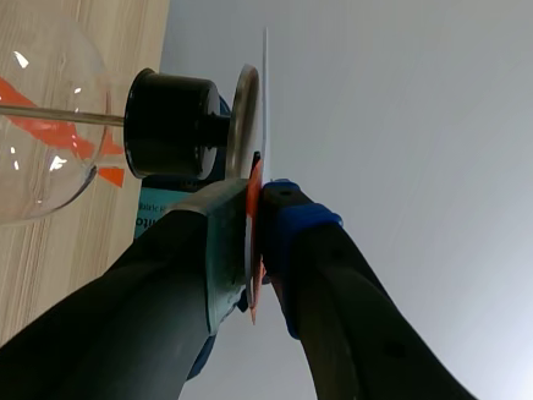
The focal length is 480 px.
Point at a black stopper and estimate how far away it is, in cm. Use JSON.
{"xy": [176, 127], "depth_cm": 16.1}
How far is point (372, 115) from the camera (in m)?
0.995
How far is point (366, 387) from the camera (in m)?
0.061
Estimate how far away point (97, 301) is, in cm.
7.2
